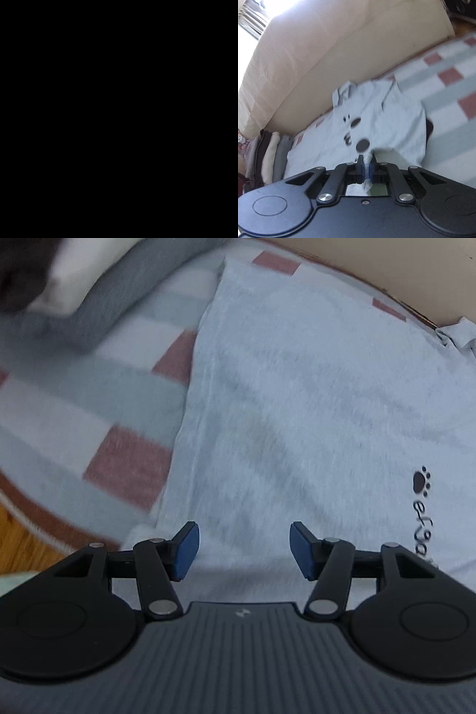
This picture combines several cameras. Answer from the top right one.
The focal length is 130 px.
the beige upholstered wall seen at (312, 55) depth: 518 mm
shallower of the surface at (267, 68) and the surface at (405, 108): the surface at (405, 108)
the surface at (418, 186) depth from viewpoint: 63 mm
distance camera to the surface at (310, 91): 653 mm
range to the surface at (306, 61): 535 mm
